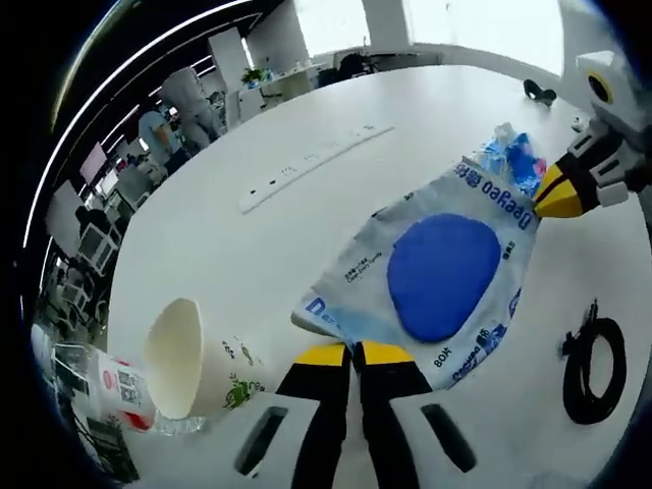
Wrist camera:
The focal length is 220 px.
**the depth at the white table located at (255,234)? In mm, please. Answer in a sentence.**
I'd say 237 millimeters.

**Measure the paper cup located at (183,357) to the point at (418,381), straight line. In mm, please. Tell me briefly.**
Around 147 millimeters, point to point.

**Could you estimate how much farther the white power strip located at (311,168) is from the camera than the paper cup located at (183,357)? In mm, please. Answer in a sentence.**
The white power strip located at (311,168) sits 191 millimeters further back.

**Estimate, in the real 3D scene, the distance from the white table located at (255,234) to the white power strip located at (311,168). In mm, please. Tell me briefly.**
About 129 millimeters apart.

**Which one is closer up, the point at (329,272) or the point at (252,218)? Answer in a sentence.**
The point at (329,272) is closer.

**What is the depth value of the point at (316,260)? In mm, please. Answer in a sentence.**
The point at (316,260) sits about 197 millimeters away.

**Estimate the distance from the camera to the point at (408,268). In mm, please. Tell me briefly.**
143 millimeters or so.

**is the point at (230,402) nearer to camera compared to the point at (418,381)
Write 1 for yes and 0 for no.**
0

